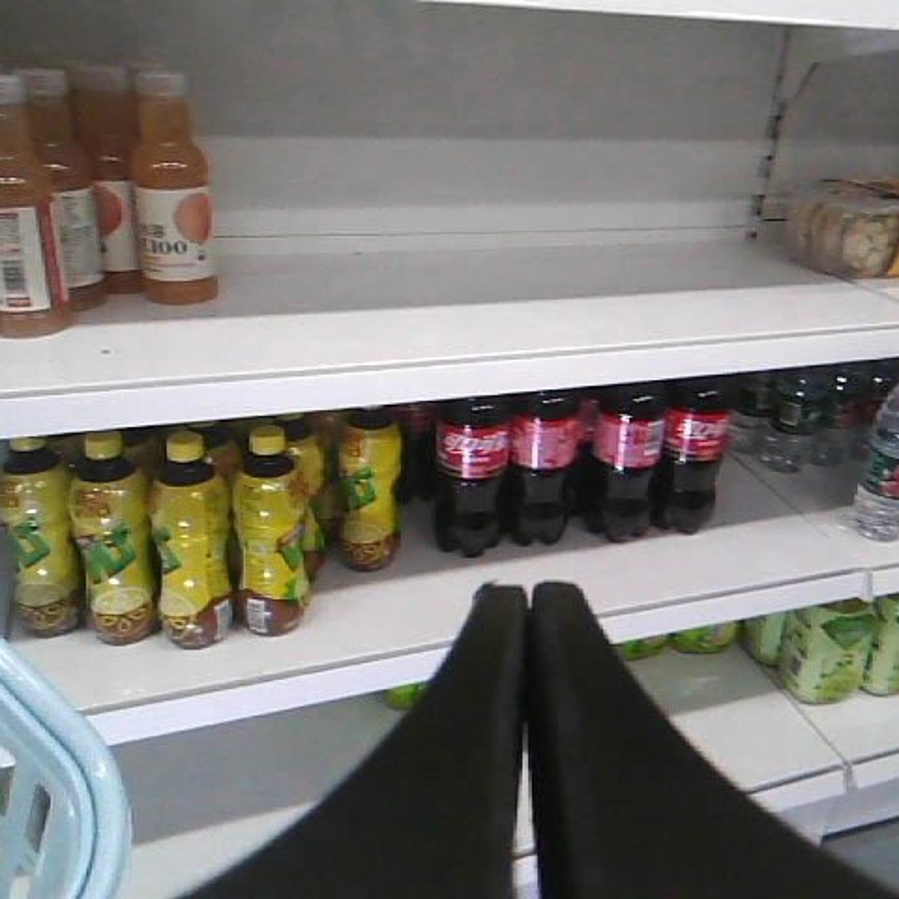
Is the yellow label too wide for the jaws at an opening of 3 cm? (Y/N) Y.
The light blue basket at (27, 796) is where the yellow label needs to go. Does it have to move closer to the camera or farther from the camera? Closer.
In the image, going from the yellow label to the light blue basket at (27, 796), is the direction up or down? Down.
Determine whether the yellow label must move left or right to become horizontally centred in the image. Right.
